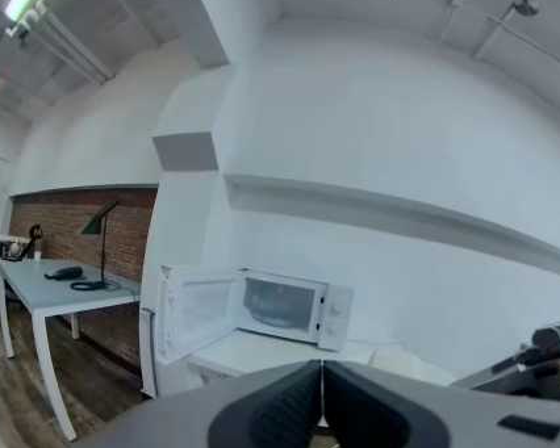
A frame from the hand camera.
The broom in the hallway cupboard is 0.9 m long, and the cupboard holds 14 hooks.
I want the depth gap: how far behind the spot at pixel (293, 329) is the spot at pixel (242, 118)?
44.3 cm
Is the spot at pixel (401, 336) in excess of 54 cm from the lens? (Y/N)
Y
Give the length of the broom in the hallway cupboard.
0.9 m
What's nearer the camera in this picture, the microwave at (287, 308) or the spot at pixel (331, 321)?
the spot at pixel (331, 321)
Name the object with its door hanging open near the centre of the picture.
It is a white microwave.
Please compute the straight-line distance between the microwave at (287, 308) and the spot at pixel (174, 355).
43.3 cm
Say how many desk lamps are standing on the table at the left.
There is one desk lamp on the table.
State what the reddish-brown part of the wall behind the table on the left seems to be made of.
Brick.
